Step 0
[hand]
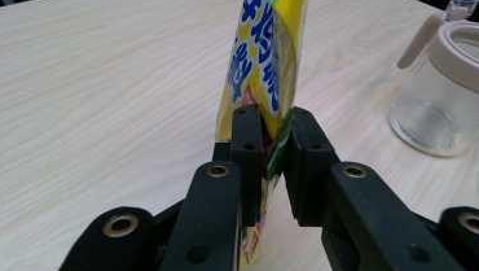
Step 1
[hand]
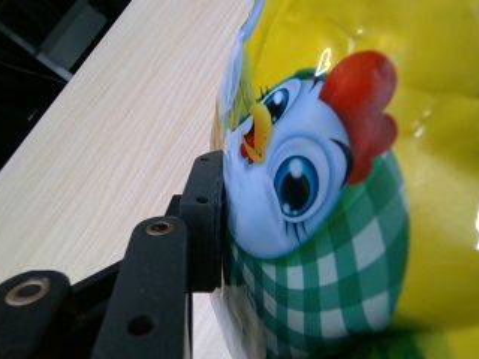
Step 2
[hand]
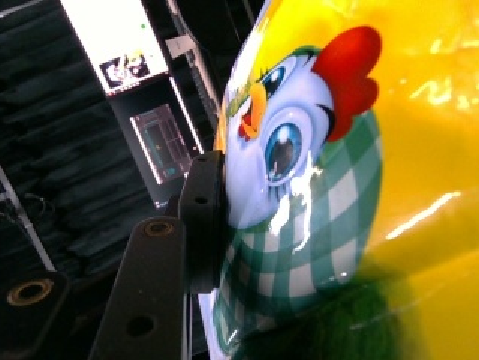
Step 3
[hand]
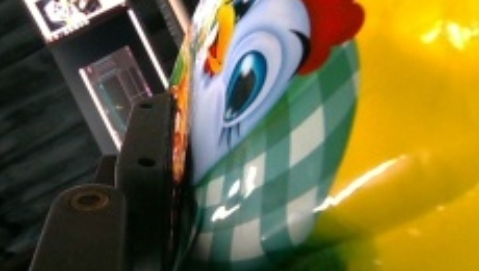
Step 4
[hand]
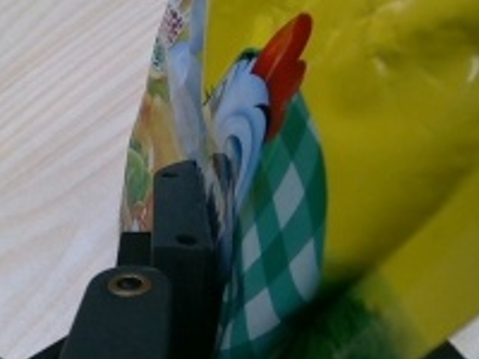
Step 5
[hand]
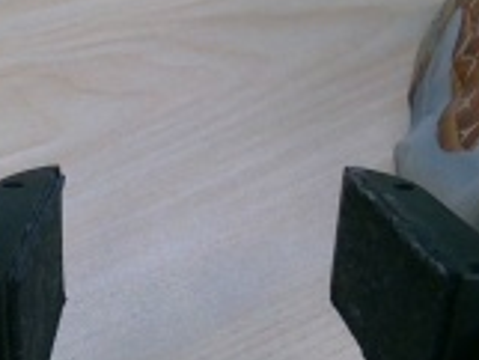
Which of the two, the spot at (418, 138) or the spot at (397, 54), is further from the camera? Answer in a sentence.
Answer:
Of the spot at (418, 138) and the spot at (397, 54), the one with the larger depth is the spot at (397, 54).
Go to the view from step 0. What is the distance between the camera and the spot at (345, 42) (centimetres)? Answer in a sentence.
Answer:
Along the camera's viewing axis, the spot at (345, 42) is 37.0cm out.
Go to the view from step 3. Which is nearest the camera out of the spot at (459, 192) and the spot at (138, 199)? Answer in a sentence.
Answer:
Of the spot at (459, 192) and the spot at (138, 199), the one in front from the camera's view is the spot at (459, 192).
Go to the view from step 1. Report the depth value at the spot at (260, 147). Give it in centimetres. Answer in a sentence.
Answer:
The z-distance from the camera to the spot at (260, 147) is 7.9cm.
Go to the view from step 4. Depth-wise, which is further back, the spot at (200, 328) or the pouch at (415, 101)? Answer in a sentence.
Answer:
Seen from the camera, of the spot at (200, 328) and the pouch at (415, 101) the further one is the spot at (200, 328).
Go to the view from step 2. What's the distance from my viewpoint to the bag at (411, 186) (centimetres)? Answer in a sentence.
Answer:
The distance from the camera to the bag at (411, 186) comes out to 5.5cm.
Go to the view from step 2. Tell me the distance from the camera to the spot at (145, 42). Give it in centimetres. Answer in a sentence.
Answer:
The spot at (145, 42) has a depth from the camera of 174.9cm.
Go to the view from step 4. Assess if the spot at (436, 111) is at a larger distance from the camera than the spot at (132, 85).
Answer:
Nope.
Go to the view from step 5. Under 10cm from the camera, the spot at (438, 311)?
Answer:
Yep.
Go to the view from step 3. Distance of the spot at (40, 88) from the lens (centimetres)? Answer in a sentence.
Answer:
The spot at (40, 88) appears at a camera distance of 251.7cm.
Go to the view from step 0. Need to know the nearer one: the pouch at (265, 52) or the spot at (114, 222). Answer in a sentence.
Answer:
Weighing the pouch at (265, 52) against the spot at (114, 222) for camera distance, the nearer is the spot at (114, 222).
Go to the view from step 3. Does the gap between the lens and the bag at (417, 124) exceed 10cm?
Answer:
Nope.
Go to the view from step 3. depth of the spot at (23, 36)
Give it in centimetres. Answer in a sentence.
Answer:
The camera is separated from the spot at (23, 36) by 247.4cm.
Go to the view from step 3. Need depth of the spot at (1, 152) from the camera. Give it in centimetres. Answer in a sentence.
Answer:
The range from the camera to the spot at (1, 152) is 256.3cm.
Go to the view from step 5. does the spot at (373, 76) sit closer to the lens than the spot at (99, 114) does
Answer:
Nope.
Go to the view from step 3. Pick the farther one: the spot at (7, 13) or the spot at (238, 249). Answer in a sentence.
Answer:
Comparing the spot at (7, 13) with the spot at (238, 249), the object at greater depth is the spot at (7, 13).
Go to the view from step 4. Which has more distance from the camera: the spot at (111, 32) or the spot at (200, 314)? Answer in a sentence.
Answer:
Measured from the camera, the farther of the spot at (200, 314) and the spot at (111, 32) is the spot at (111, 32).
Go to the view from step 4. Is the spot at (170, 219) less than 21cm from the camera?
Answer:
Yep.
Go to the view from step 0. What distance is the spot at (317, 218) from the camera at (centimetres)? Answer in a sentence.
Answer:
From where the picture was taken, the spot at (317, 218) is about 8.7cm away.
